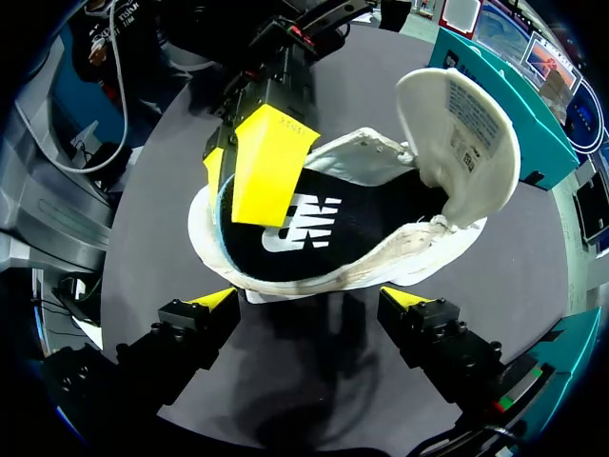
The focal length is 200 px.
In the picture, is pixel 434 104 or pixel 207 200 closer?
pixel 434 104

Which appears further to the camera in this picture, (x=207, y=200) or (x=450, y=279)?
(x=450, y=279)

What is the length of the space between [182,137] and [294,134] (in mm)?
314

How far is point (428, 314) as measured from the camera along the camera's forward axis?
0.206 ft

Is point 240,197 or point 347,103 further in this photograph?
point 347,103

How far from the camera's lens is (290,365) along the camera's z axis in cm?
15.8

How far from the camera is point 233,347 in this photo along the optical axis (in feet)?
0.539

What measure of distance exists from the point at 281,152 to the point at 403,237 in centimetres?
6.8

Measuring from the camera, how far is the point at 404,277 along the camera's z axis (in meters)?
0.164

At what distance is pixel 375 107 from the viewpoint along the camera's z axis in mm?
277

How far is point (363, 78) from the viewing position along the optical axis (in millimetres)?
313

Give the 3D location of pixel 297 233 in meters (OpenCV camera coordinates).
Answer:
(-0.007, 0.009, 0.126)

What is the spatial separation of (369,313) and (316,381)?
8.8 centimetres

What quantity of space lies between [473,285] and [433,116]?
21.2 centimetres

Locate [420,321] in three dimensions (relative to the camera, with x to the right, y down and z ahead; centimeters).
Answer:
(4.4, 4.1, 6.4)

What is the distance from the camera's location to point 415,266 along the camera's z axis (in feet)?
0.447

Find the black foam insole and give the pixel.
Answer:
[320,228]

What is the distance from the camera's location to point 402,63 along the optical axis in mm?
353
